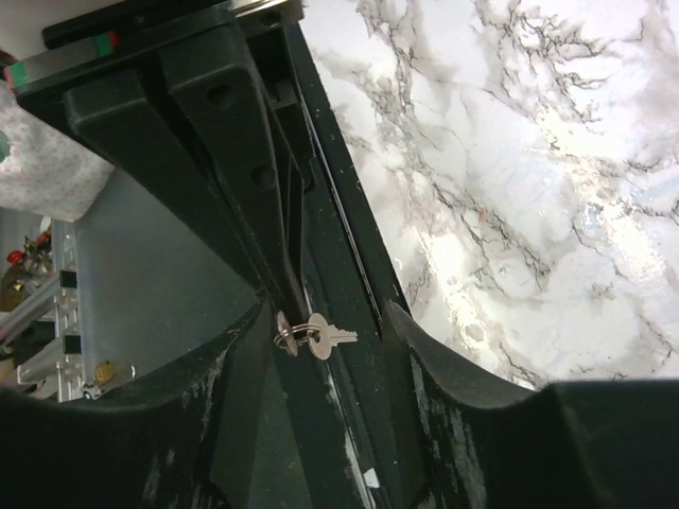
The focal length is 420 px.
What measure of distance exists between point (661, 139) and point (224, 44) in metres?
0.317

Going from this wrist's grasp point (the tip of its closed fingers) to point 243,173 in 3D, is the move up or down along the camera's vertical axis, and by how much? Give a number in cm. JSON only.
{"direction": "up", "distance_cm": 4.6}

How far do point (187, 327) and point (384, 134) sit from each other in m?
0.339

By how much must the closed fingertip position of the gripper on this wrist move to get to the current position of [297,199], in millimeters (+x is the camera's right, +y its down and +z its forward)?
(-15, -47, 49)

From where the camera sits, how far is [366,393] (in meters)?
0.381

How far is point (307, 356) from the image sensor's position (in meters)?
0.422

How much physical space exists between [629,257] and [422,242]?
6.16 inches

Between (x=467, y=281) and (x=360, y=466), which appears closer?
(x=467, y=281)

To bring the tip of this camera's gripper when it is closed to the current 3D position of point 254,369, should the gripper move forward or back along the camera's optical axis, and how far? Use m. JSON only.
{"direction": "back", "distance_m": 0.027}

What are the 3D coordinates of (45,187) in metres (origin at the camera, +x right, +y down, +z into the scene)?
(-0.455, -0.107, 0.631)

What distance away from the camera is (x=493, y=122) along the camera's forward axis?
0.359m

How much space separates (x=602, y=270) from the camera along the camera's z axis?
297 millimetres

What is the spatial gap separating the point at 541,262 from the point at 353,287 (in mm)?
170

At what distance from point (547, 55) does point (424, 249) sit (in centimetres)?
19.1

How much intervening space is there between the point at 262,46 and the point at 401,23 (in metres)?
0.345

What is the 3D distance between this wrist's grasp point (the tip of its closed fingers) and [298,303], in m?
0.025

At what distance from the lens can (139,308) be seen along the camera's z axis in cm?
59.3

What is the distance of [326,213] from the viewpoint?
443 millimetres

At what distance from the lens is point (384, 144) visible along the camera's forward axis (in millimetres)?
416

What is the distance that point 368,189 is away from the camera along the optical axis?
0.417 m

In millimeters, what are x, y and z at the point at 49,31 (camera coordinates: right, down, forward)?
(-74, -57, 104)

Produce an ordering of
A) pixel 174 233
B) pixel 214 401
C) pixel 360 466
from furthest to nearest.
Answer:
pixel 174 233 → pixel 360 466 → pixel 214 401

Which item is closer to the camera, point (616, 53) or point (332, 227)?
point (616, 53)

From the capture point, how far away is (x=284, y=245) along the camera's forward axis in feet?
0.513

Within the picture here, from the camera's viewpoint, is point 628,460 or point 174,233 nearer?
point 628,460

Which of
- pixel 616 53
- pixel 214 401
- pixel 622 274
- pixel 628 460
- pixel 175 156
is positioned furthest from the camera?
pixel 616 53

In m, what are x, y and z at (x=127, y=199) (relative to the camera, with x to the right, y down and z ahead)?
(-0.343, -0.091, 0.661)
